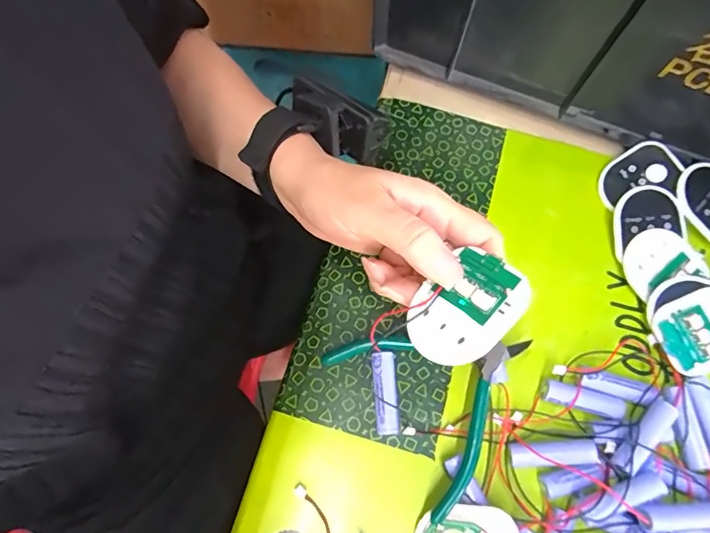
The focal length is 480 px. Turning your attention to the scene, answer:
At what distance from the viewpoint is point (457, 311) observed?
22.6 cm

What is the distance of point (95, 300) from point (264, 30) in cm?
56.6

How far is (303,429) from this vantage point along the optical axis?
29.6 centimetres

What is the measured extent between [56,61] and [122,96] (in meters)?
0.028

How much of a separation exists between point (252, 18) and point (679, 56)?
0.548 meters

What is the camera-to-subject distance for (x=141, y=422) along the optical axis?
1.097ft

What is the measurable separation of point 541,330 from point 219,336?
0.254 meters

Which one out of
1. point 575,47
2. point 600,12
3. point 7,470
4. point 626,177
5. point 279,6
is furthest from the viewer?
point 279,6

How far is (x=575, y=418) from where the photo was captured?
30.4cm

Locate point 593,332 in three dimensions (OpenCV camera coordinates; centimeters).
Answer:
(16.2, 4.5, 32.6)

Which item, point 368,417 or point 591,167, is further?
point 591,167

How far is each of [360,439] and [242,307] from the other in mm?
176

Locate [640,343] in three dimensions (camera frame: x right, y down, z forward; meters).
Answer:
(0.191, 0.052, 0.321)

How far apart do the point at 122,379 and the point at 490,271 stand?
0.209 m

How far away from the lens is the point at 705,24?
264 mm

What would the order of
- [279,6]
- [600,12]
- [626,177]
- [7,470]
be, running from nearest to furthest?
[7,470] < [600,12] < [626,177] < [279,6]

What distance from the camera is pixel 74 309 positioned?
20.9 centimetres

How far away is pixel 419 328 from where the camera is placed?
234 millimetres

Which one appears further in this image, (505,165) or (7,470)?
(505,165)

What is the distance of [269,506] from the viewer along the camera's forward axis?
0.926 ft

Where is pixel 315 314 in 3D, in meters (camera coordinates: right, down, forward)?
(-0.026, 0.032, 0.322)

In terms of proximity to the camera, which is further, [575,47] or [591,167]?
[591,167]

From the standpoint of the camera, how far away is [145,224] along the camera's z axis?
0.229 metres
